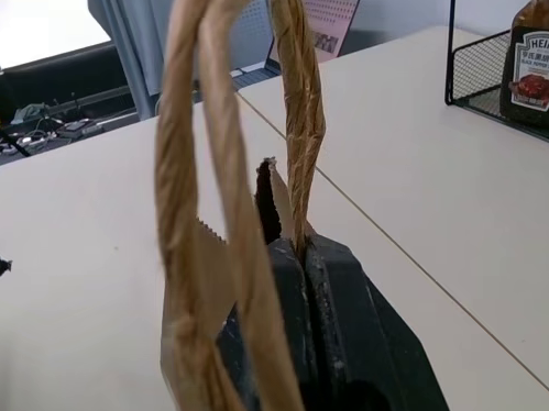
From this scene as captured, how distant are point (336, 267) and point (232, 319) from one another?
0.78 inches

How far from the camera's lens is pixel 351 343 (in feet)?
0.21

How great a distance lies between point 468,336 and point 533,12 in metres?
0.33

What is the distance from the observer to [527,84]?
0.45m

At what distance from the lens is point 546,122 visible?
442mm

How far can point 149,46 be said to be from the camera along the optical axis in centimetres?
127.1

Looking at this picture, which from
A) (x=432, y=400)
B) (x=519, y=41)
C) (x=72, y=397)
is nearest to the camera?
(x=432, y=400)

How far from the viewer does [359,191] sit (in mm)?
420

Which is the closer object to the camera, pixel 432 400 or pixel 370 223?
pixel 432 400

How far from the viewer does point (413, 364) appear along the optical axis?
6.3cm

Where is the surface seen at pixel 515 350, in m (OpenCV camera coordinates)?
(0.142, 0.085, 0.260)

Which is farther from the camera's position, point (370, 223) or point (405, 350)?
point (370, 223)

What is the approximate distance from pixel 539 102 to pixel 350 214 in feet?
0.75

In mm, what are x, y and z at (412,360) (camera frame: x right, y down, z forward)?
(20, 23, 63)

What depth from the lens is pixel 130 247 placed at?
407 millimetres

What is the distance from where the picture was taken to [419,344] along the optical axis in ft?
0.22

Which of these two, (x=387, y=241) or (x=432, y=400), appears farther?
(x=387, y=241)

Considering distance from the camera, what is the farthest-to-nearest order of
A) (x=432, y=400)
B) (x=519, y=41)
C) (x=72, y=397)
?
(x=519, y=41) → (x=72, y=397) → (x=432, y=400)

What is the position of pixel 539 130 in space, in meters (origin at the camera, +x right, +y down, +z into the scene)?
(0.271, -0.077, 0.453)

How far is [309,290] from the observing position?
0.08 meters

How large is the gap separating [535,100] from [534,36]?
0.199 ft

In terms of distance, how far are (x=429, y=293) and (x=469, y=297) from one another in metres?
0.03

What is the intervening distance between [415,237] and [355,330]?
0.31m
